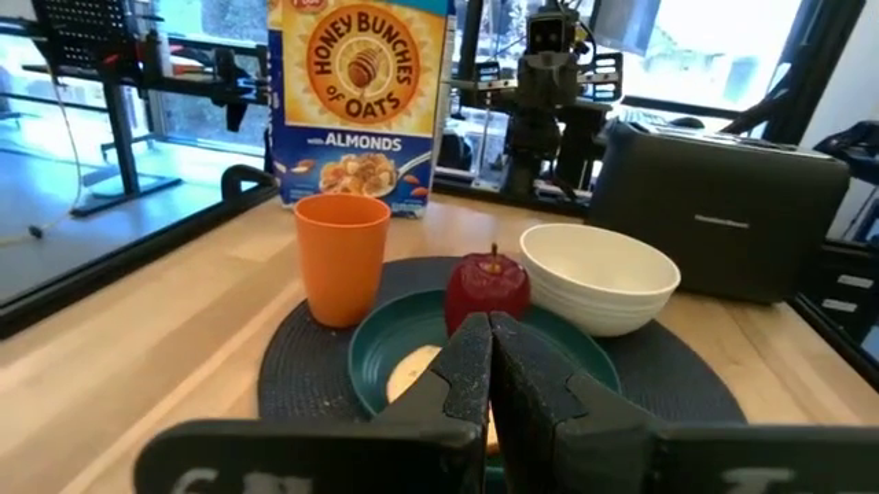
From the camera's view, to reach the cup at [352, 235], which way must the red fruit at [489, 287] travel horizontally? -> left
Is the width of the cup at [352, 235] over 48 mm? -> yes
